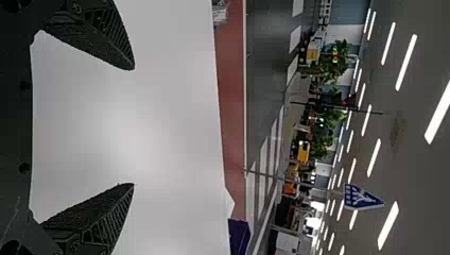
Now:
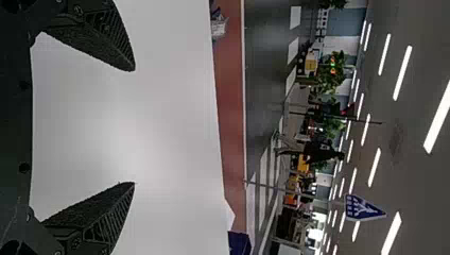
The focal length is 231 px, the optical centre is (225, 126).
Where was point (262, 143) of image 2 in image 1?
[262, 133]
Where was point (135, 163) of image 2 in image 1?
[133, 148]
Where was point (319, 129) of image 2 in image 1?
[320, 119]
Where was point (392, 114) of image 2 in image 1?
[393, 105]
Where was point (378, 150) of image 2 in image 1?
[378, 141]
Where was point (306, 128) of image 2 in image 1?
[306, 118]
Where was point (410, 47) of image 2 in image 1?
[415, 35]
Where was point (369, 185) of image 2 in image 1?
[368, 175]
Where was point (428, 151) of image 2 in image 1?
[428, 142]
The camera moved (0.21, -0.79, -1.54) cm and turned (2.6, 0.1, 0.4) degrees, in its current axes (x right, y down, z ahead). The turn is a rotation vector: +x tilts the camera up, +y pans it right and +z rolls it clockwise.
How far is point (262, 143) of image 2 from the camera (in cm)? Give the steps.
Same point in image 1: (262, 133)
Lens distortion: small
Corrected for the turn = (262, 133) rotated by (-2.6, -0.1, -0.4) degrees = (262, 143)
Disparity in x = 262 - 262 = 0 px, too small to triangulate
Depth by eye ~ 484.8 cm
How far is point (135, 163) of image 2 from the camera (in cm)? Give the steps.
Same point in image 1: (133, 148)
Lens distortion: small
Corrected for the turn = (133, 148) rotated by (-2.6, -0.1, -0.4) degrees = (132, 159)
Disparity in y = 159 - 163 = -4 px, too small to triangulate
Depth by eye ~ 34.1 cm
